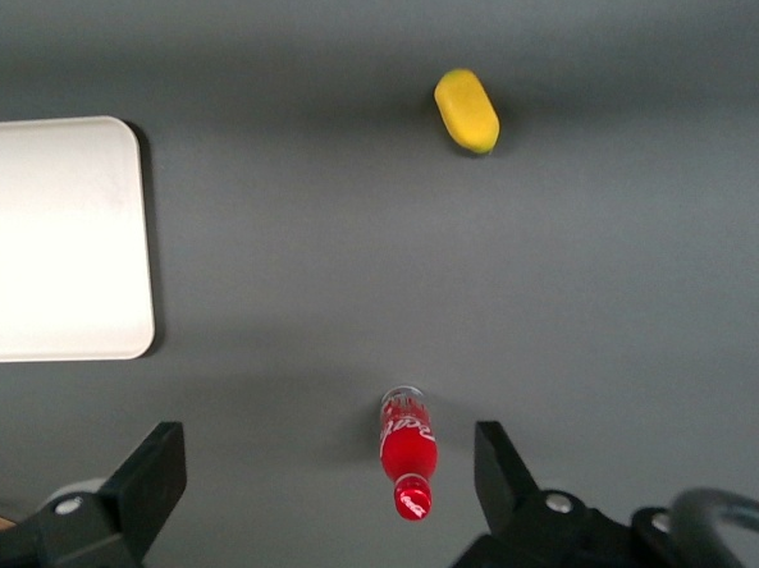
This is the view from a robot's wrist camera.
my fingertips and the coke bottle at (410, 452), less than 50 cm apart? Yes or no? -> yes
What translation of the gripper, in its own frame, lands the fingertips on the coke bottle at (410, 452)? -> right by 5.5 cm, down by 14.1 cm, forward by 24.6 cm
